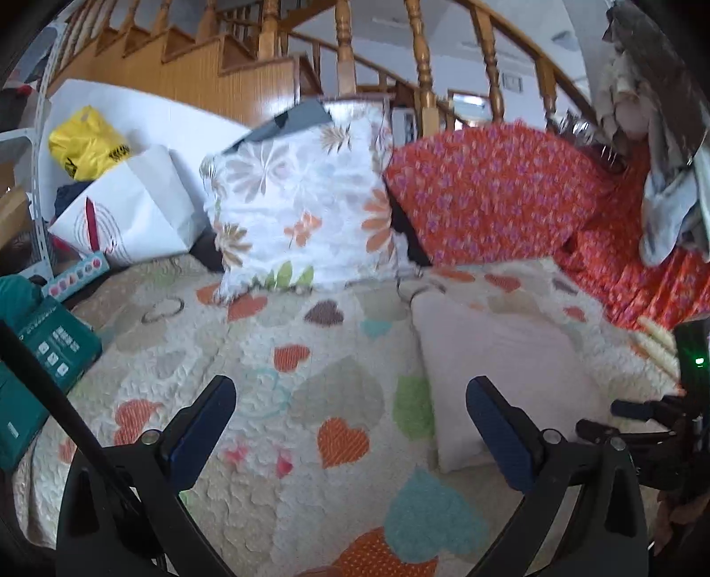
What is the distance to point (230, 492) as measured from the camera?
18.4cm

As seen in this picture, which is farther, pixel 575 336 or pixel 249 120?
pixel 249 120

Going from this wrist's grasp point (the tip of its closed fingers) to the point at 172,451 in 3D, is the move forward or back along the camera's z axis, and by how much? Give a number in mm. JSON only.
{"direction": "back", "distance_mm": 74}

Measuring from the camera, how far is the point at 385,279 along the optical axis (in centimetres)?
57.4

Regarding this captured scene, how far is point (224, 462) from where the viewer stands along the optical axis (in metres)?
0.215

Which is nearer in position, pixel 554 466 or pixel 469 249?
pixel 554 466

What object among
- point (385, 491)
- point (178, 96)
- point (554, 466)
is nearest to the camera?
point (554, 466)

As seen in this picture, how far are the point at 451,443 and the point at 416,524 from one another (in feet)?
0.258

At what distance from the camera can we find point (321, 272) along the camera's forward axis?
0.553m

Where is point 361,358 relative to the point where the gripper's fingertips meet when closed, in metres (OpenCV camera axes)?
(0.015, 0.050, 0.241)

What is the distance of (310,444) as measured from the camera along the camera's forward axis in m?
0.247

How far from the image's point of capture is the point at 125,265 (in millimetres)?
547

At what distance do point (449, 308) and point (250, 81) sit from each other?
0.828m

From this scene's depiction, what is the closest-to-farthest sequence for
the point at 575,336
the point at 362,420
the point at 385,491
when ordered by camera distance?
1. the point at 385,491
2. the point at 362,420
3. the point at 575,336

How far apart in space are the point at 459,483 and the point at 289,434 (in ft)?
0.585

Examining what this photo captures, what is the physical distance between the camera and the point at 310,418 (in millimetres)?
281

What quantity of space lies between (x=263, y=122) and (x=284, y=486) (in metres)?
0.836

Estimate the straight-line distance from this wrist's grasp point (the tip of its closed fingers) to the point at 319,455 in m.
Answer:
0.162

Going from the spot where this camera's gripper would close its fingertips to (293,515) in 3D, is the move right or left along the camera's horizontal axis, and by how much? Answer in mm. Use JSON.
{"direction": "left", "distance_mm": 49}

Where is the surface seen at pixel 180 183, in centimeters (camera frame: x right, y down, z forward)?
(-50.1, -33.3, 63.7)

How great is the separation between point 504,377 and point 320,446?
203 millimetres

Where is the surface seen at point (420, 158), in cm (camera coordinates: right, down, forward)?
(16.1, -32.5, 56.7)

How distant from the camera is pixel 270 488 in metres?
0.195

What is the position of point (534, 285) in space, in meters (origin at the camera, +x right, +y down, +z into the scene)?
(0.414, -0.026, 0.513)

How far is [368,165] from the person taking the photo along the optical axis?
53.2 cm

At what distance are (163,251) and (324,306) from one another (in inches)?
19.62

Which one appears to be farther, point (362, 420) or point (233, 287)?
point (233, 287)
